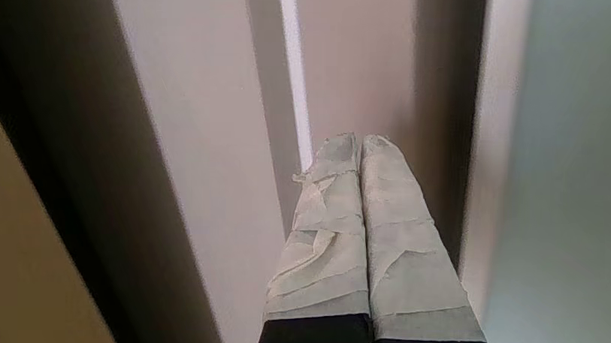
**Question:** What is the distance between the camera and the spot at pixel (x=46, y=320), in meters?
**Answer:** 0.199 m.

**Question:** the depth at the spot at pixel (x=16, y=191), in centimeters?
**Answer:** 17.6 cm.

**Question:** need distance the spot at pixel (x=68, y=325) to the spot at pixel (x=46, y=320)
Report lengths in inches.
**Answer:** 0.5 in.

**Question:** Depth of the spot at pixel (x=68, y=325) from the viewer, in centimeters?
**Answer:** 20.8 cm.

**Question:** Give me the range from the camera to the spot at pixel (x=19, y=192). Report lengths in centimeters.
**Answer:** 17.7 cm.

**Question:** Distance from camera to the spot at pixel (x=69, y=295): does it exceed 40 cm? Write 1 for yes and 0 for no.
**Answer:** 0

